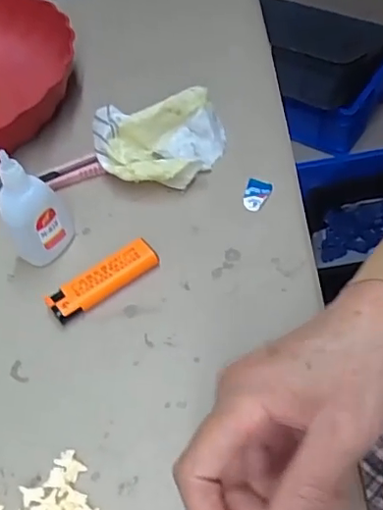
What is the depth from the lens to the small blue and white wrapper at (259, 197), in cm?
43.8
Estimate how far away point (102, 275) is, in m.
0.38
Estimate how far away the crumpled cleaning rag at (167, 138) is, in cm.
45.3
